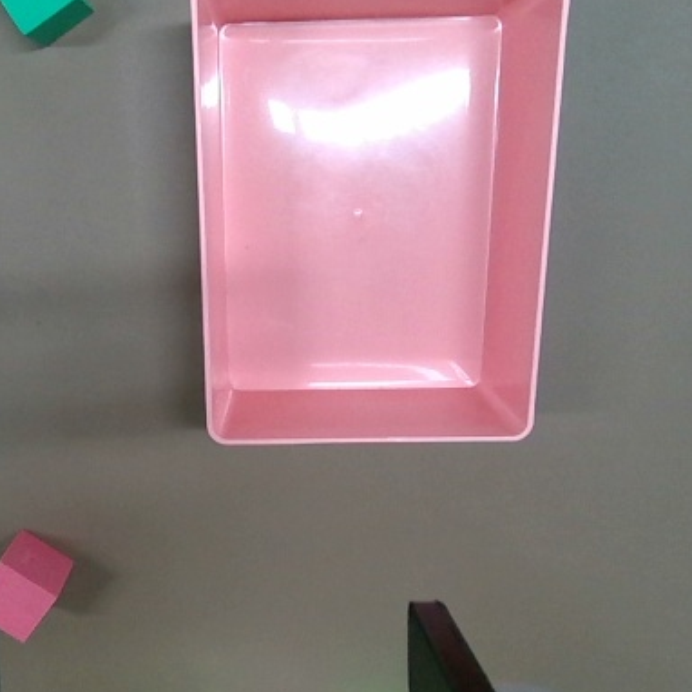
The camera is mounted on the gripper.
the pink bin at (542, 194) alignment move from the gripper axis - right by 22 centimetres / up by 13 centimetres
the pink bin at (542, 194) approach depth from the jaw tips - 33 centimetres
